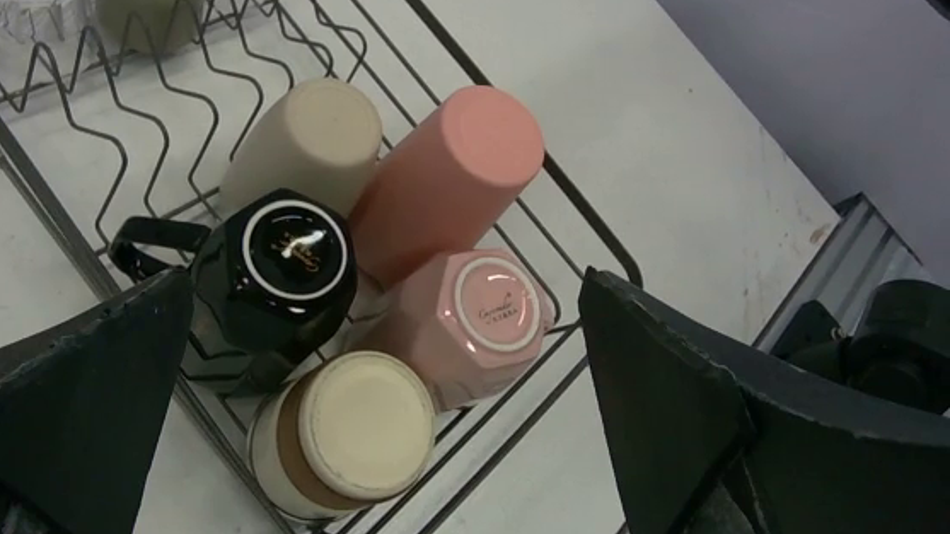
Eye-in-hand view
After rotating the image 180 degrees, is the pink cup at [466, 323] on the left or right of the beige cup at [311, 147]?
left
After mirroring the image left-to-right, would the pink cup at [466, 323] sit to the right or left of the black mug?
left
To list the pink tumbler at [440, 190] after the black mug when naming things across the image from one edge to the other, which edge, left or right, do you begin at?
left
